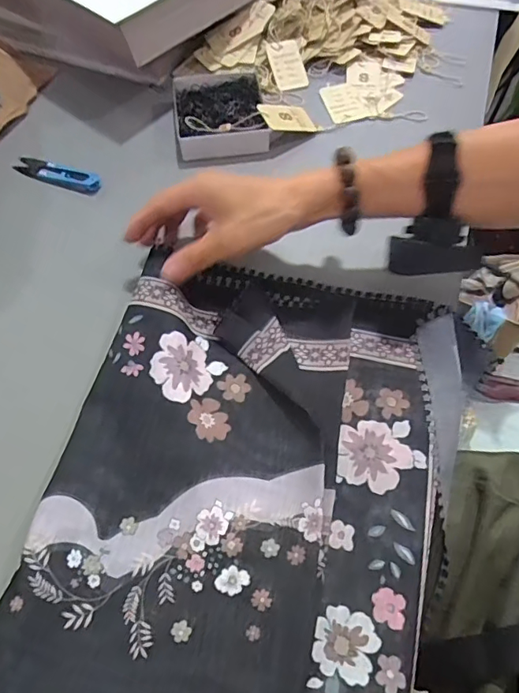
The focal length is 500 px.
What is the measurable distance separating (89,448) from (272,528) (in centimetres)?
14.8

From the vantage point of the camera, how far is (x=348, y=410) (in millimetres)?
397

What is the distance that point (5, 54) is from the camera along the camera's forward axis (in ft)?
1.970

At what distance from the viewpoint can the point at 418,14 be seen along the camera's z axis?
2.178ft

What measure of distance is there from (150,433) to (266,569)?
12.9cm

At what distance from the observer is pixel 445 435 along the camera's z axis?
0.385 m

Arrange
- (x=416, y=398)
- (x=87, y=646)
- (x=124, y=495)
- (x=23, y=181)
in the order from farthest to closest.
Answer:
1. (x=23, y=181)
2. (x=416, y=398)
3. (x=124, y=495)
4. (x=87, y=646)

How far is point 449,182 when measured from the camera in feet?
1.203

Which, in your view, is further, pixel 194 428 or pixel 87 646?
pixel 194 428

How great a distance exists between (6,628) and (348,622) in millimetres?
216

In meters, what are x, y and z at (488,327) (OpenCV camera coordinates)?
(0.440, -0.037, 0.957)

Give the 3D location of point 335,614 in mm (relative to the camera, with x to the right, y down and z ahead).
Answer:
(50, 175, 326)

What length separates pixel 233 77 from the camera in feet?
1.887

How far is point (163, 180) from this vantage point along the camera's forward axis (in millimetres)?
526

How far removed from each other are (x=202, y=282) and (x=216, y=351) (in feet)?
0.227

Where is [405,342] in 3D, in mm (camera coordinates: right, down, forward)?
(125, -3, 426)

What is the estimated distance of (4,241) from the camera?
48.7cm

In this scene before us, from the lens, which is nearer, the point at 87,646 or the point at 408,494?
the point at 87,646

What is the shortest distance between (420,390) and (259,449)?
5.50 inches

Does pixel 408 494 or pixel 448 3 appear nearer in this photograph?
pixel 408 494

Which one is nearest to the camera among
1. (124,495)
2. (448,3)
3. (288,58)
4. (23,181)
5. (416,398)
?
(124,495)

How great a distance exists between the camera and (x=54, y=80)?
60.3 cm

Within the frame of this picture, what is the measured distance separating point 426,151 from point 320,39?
330 millimetres
